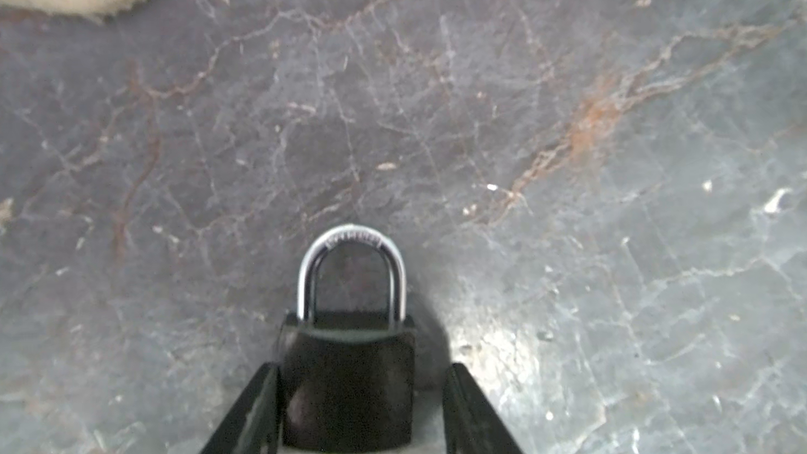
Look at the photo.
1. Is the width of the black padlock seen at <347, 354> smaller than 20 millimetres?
No
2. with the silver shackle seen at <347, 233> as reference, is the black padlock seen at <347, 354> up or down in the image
Down
